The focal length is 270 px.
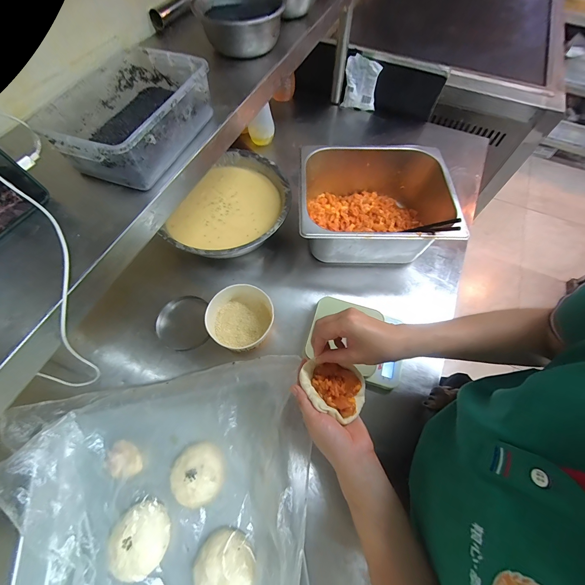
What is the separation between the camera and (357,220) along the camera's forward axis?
2.207 feet

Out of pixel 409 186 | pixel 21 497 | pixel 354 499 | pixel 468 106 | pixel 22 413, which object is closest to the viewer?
pixel 354 499

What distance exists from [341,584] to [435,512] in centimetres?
26.5

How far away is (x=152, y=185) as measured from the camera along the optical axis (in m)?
0.36

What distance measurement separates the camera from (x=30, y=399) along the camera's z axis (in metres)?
0.44

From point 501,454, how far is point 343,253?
17.16 inches

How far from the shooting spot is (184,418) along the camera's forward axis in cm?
46.0

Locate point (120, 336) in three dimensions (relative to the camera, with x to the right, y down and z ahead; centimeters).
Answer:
(-36.5, 9.3, 57.2)

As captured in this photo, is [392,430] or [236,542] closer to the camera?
[236,542]

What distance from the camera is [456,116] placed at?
0.92 metres

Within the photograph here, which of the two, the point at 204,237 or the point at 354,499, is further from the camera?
the point at 204,237

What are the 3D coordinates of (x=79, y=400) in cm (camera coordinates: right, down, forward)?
(-36.4, 18.4, 46.0)

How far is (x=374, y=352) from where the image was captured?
1.142 ft

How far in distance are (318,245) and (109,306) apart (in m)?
0.46

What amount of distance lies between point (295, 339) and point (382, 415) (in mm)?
222

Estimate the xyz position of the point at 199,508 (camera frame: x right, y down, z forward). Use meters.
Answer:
(-0.144, 0.335, 0.416)

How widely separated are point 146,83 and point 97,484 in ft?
2.10

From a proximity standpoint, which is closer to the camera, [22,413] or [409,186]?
[22,413]

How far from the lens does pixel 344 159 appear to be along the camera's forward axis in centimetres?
64.8

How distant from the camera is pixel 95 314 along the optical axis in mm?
543

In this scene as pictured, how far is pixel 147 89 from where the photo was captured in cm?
42.5

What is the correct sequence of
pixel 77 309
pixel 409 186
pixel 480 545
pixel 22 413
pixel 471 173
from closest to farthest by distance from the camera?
pixel 480 545, pixel 22 413, pixel 77 309, pixel 409 186, pixel 471 173

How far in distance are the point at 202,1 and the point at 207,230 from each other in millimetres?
432
